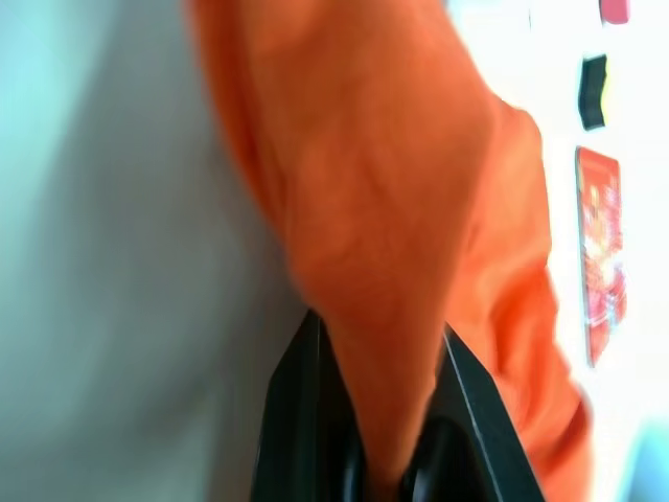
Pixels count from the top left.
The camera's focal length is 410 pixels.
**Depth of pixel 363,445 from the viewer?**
6.1 centimetres

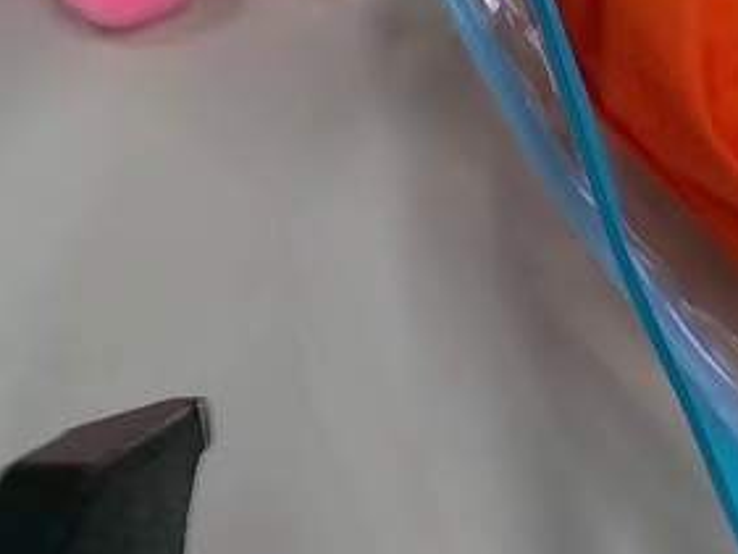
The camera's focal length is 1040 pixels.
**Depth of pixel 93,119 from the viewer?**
21.2 centimetres

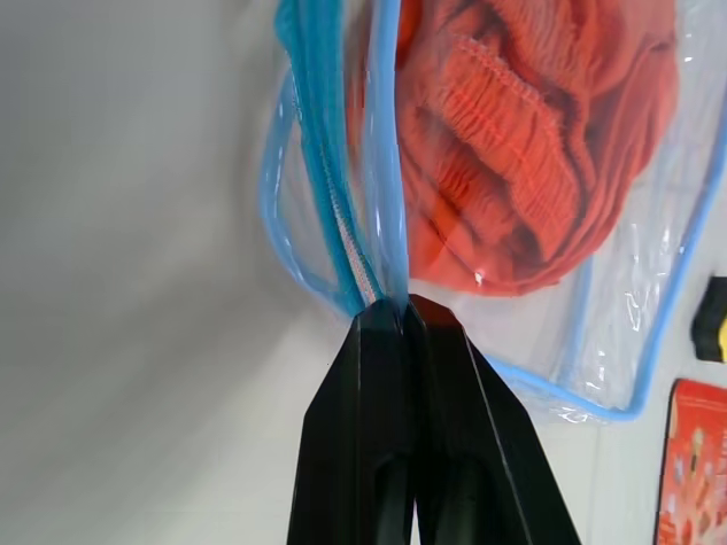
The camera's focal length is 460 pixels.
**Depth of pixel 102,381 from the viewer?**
9.5 centimetres

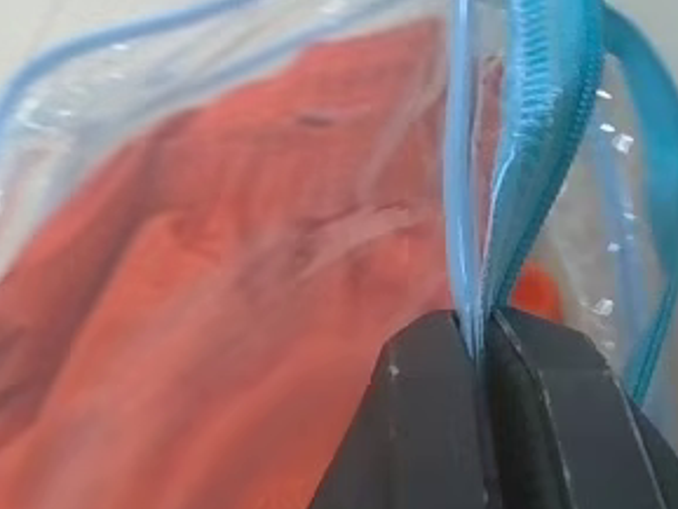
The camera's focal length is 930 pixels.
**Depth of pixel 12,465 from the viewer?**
20.0 centimetres

